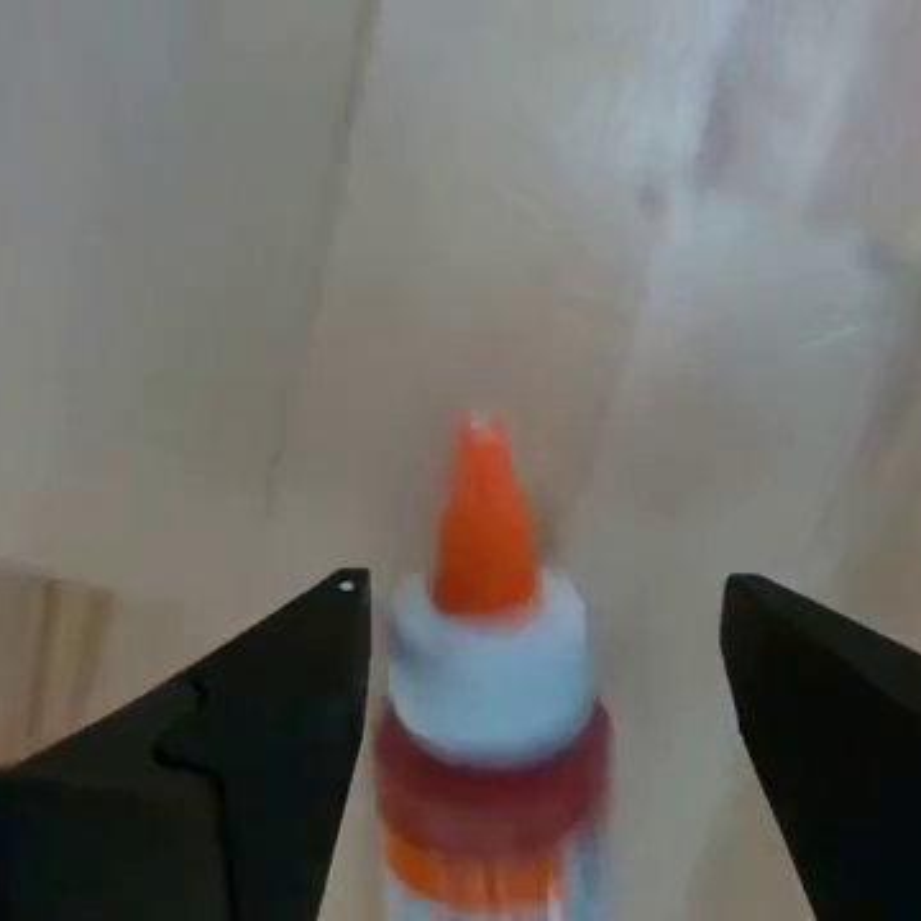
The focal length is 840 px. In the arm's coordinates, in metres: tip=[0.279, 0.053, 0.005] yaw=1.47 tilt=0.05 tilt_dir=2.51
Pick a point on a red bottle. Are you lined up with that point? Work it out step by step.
Red bottle: at (489, 717)
Going straight down, the gripper lands at: (543, 560)
Gap right in the image ≈ -0.008 m
Gap up in the image ≈ -0.016 m
Image right, in the arm's axes = (cos(yaw), sin(yaw)) = (cos(1.47), sin(1.47)) = (0.101, 0.995)
Image up, in the arm's axes = (-sin(yaw), cos(yaw)) = (-0.995, 0.101)
Move = gap right × image right + gap up × image up = -0.008 × (0.101, 0.995) + (-0.016) × (-0.995, 0.101) = (0.015, -0.010) m
Goal = tip + move = (0.279, 0.053) + (0.015, -0.010) = (0.294, 0.043) m
Length of the move = √(0.015² + (-0.010)²) = 0.018 m
Lined up (within 0.02 m)? 0.018 < 0.02, so yes
